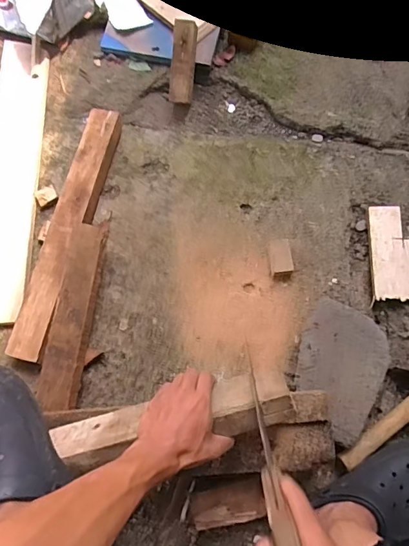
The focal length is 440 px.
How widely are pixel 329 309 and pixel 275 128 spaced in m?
0.435

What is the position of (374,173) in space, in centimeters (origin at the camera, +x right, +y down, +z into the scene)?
(33.0, -19.2, 84.8)

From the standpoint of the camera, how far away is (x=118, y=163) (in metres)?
0.886

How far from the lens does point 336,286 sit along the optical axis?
781 mm

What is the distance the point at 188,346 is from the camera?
0.763 metres

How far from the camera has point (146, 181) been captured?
868 mm

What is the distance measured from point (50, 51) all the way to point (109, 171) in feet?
1.092

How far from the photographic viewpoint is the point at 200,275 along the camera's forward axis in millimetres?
796

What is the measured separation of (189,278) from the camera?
2.612ft

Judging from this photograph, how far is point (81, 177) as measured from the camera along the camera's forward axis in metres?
0.830

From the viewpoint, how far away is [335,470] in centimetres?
68.3

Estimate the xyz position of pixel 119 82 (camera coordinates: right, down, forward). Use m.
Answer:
(-0.188, -0.419, 0.960)

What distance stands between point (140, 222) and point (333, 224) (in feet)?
1.197

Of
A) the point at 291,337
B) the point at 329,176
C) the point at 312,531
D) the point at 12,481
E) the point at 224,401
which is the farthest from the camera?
the point at 329,176

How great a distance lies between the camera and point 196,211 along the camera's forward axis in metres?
0.836

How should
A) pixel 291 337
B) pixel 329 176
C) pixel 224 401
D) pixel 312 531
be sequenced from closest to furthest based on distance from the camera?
1. pixel 312 531
2. pixel 224 401
3. pixel 291 337
4. pixel 329 176

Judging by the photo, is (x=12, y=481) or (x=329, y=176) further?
(x=329, y=176)

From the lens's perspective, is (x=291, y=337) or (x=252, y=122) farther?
(x=252, y=122)

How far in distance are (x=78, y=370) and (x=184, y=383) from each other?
0.244 meters

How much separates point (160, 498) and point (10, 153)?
710mm

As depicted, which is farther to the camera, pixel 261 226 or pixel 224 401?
pixel 261 226

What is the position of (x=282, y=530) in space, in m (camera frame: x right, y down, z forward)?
(0.060, 0.198, 0.335)

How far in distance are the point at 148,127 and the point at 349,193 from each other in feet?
1.444
